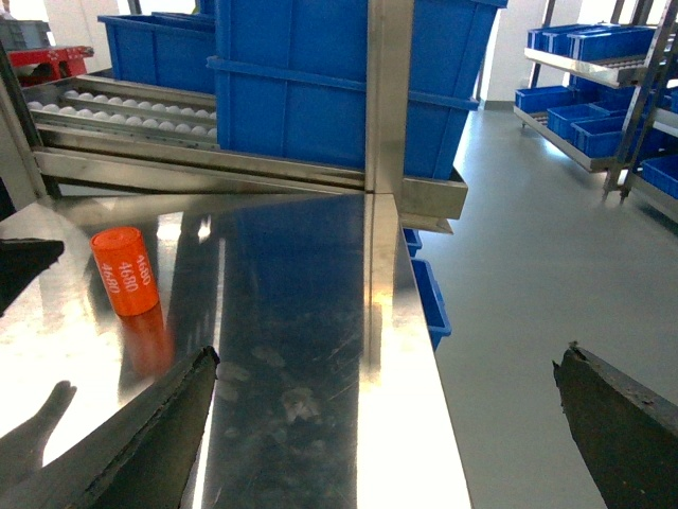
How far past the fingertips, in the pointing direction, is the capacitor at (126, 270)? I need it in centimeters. 28.0 centimeters ahead.
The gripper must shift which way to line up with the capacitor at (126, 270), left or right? Left, judging by the image.
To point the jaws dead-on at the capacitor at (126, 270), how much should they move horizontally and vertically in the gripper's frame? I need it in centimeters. Shift 23.1 centimeters left and 14.7 centimeters down.
